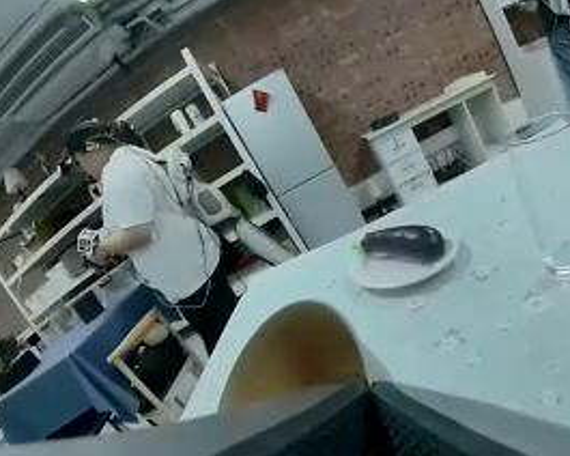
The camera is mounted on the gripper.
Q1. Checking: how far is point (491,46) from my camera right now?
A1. Roughly 2.46 m.

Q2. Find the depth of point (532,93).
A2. Point (532,93) sits about 2.32 m away.

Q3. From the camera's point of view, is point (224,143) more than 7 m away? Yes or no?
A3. No.

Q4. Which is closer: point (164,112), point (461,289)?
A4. Should be point (461,289).

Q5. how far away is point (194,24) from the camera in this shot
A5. I'd estimate 2.79 m.

